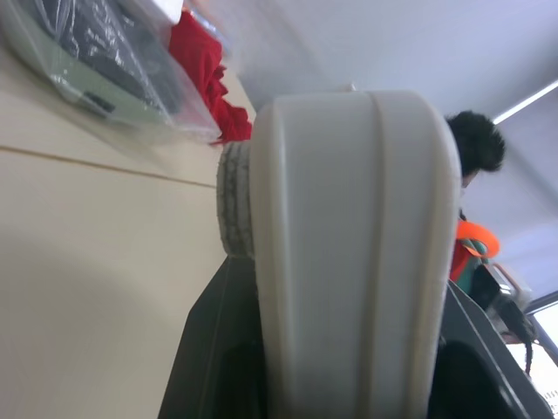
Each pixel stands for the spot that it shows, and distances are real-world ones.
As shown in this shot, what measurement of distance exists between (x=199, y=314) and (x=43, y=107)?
0.831 feet

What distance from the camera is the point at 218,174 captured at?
0.203 feet

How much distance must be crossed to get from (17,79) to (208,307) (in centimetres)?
26.1

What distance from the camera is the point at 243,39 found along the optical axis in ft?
2.740

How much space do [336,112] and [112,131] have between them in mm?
285

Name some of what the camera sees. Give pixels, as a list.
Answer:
- white box (358, 245)

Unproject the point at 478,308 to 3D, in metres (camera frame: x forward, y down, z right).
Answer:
(0.069, 0.020, 0.040)

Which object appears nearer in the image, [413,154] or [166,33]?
[413,154]

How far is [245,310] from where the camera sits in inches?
2.47

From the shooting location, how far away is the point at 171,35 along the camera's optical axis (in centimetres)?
39.2

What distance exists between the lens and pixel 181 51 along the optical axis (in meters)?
0.407

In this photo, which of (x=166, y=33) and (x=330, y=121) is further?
(x=166, y=33)

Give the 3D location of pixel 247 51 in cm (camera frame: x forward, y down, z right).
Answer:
(85.9, -40.2, -8.0)

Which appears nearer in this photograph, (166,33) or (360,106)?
(360,106)

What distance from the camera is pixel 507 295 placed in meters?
0.314

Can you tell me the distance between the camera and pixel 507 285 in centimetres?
32.0

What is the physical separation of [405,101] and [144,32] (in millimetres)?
328

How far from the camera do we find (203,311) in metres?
0.063
